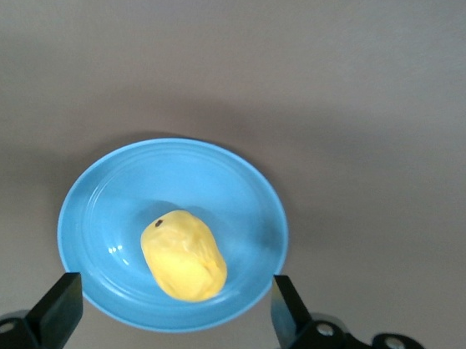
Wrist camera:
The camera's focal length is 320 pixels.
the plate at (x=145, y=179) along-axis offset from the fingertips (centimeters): 12.0
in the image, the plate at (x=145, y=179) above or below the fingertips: above
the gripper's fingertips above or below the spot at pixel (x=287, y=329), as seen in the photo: above
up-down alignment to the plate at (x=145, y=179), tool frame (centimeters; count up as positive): 3.2
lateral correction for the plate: left
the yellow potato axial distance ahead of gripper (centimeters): 8.9
